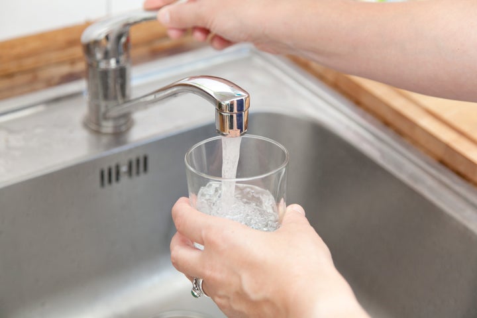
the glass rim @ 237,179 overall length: 81 mm
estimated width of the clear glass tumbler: 84 mm
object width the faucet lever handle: 48 mm
